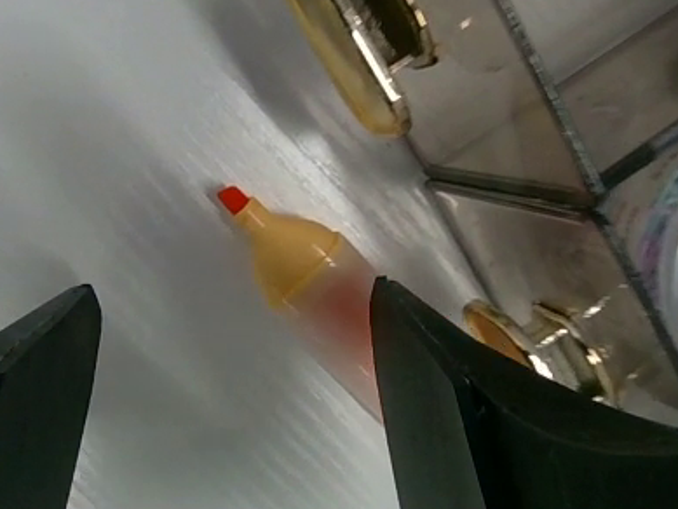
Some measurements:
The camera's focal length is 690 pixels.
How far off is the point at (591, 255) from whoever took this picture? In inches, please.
4.6 in.

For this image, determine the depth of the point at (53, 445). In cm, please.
11.2 cm.

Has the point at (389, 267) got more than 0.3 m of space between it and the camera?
No.

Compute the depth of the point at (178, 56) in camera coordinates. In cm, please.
14.9 cm.

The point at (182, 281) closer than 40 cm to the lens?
Yes.

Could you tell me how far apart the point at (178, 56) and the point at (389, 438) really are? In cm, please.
9.2 cm.

